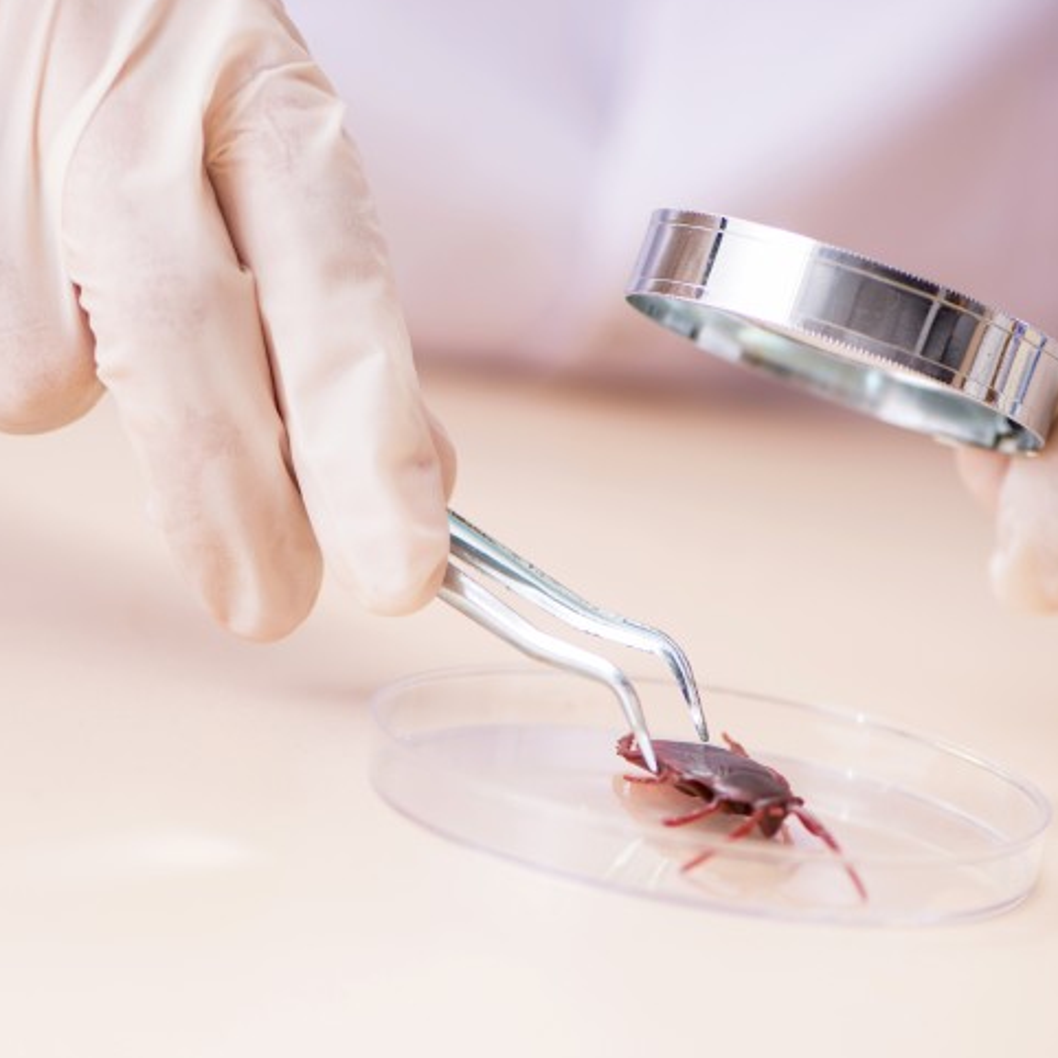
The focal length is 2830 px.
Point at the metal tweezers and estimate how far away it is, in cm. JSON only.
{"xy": [563, 606], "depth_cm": 39.8}
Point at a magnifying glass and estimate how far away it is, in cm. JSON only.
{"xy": [850, 330], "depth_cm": 38.9}
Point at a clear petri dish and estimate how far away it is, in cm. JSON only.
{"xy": [635, 833], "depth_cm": 36.9}
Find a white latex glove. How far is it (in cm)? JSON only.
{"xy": [42, 211], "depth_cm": 40.1}
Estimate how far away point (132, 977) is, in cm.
31.9
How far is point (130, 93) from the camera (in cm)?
40.1
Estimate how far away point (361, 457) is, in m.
0.386
